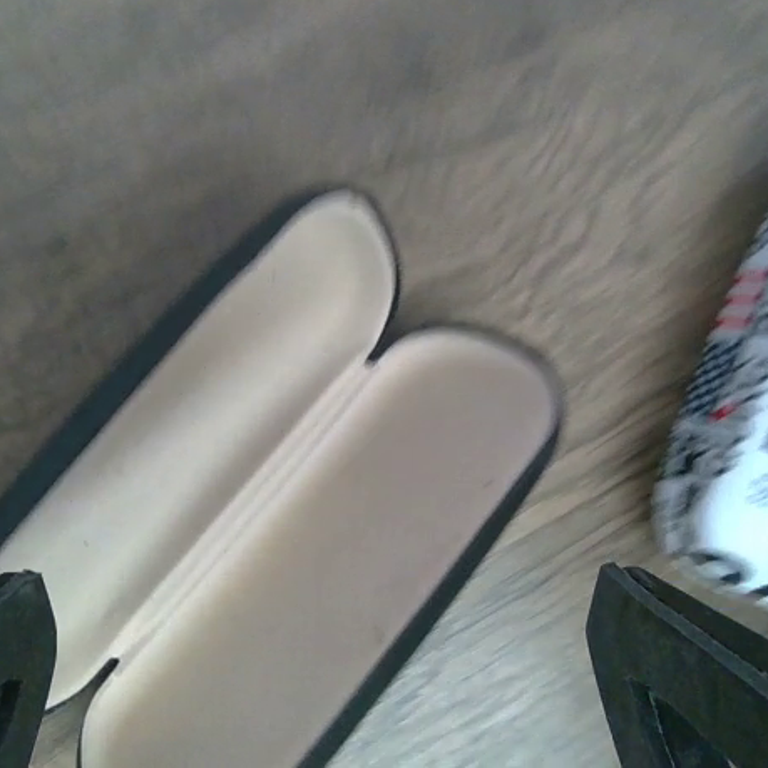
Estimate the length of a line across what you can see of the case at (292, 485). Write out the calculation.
Physical size ≈ 15.1 cm
Edge pixels: (88, 710), (435, 328)
Size in the image = √((435 − 88)² + (710 − 328)²) = 516 px
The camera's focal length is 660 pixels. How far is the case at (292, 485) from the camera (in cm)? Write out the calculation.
Depth = focal length × physical size / size in the image = 660 × 15.1 / 516 = 19.3 cm
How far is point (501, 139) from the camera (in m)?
0.216
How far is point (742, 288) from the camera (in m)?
0.208
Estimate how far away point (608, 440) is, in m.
0.214
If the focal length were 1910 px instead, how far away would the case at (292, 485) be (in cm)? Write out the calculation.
Depth = focal length × physical size / size in the image = 1910 × 15.1 / 516 = 55.9 cm
